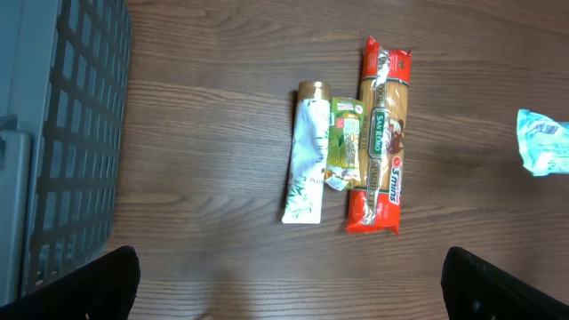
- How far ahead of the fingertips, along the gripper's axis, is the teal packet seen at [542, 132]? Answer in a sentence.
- Only counting the approach direction, the teal packet seen at [542, 132] is forward of the fingertip plane by 24.3 centimetres.
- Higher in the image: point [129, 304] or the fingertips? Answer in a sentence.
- The fingertips are higher in the image.
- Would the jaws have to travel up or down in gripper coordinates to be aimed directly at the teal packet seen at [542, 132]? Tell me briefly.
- You'd move down.
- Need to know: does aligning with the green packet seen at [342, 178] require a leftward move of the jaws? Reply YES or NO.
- NO.
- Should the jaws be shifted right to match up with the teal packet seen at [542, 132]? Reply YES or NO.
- YES.
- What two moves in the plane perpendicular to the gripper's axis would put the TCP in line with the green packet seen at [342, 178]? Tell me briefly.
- Go 8.4 centimetres right and 13.9 centimetres down.
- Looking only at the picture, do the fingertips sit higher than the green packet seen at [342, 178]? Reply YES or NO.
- NO.
